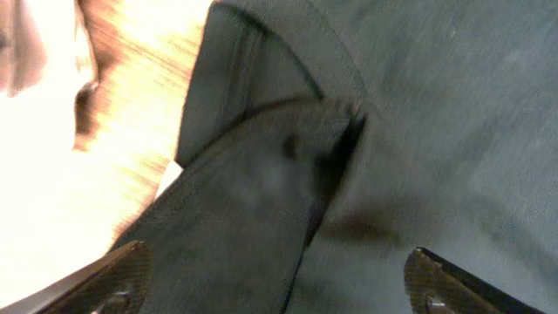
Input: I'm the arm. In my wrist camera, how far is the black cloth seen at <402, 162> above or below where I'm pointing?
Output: 0.8 cm up
